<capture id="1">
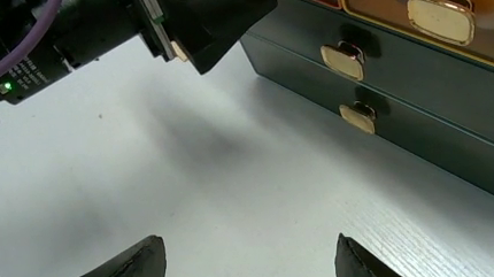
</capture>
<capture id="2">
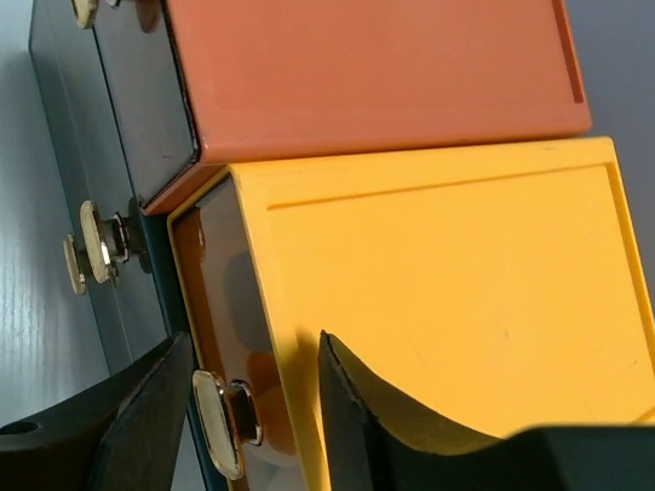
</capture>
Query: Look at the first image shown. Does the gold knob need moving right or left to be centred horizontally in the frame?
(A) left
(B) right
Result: (A) left
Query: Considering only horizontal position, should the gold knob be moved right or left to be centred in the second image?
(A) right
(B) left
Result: (A) right
